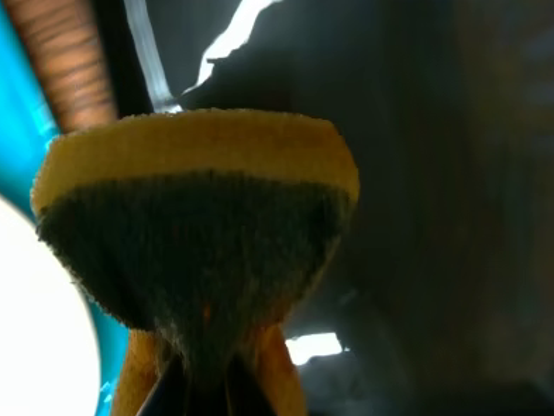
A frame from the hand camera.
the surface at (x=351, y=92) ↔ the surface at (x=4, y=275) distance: 0.168 m
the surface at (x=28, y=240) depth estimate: 0.184 m
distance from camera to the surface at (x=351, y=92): 0.187 m
